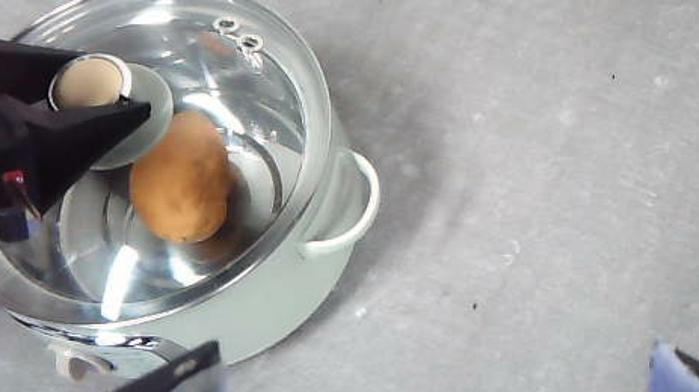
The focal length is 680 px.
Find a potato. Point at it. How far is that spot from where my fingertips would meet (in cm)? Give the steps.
Where the fingertips would meet: pixel (438, 358), depth ≈ 13.4 cm
Potato: pixel (180, 180), depth ≈ 44.6 cm
Ahead = object depth - fingertip depth = 44.6 - 13.4 = 31.2 cm
Right of the fingertips ≈ -16.9 cm
Down from the fingertips ≈ -5.7 cm
Total distance = sqrt(ahead^2 + right^2 + down^2) = sqrt(31.2^2 + (-16.9)^2 + (-5.7)^2) = 35.9 cm
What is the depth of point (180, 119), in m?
0.469
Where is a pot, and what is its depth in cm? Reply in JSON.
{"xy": [269, 297], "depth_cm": 42.4}
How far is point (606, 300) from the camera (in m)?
0.506
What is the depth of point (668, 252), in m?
0.518
